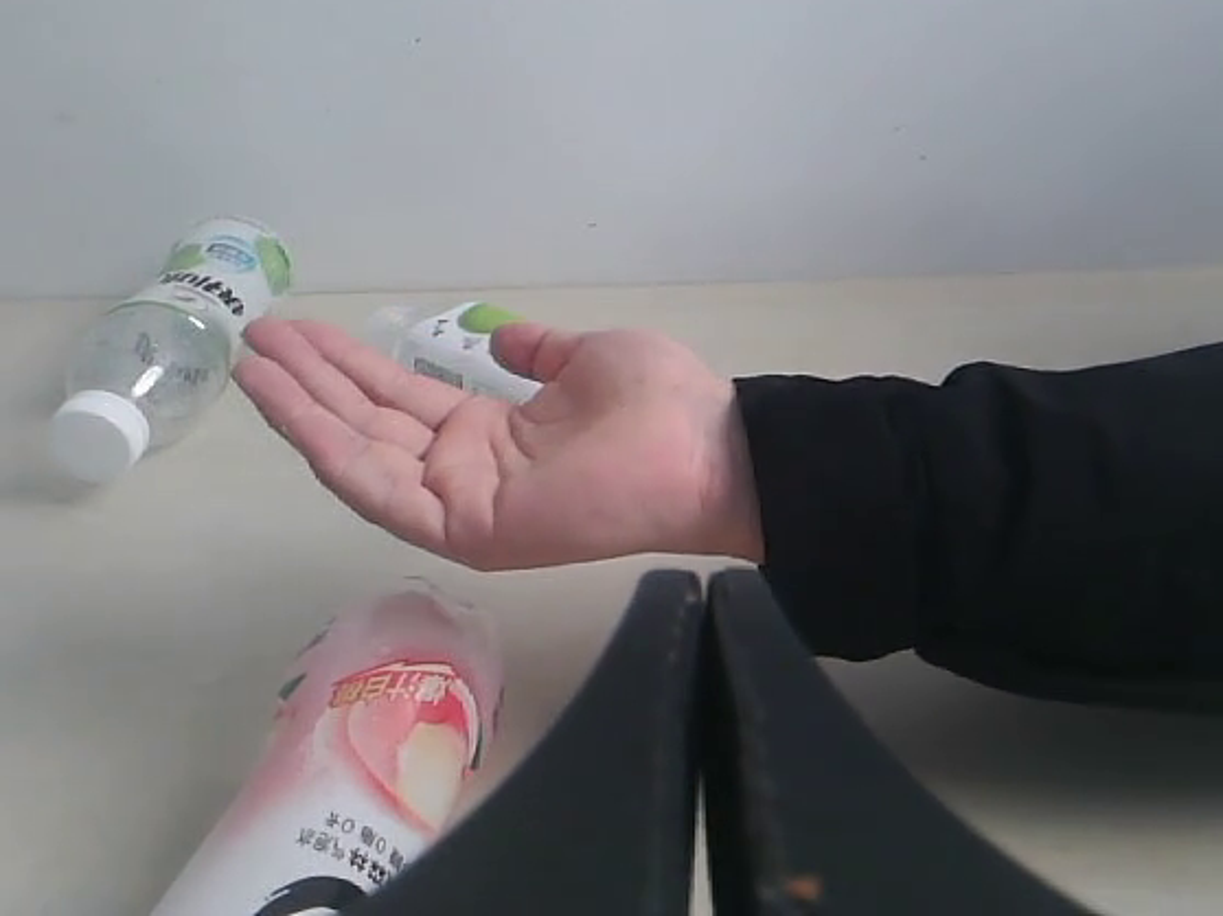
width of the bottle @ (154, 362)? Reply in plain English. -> The width across the bottle @ (154, 362) works out to 6.4 centimetres.
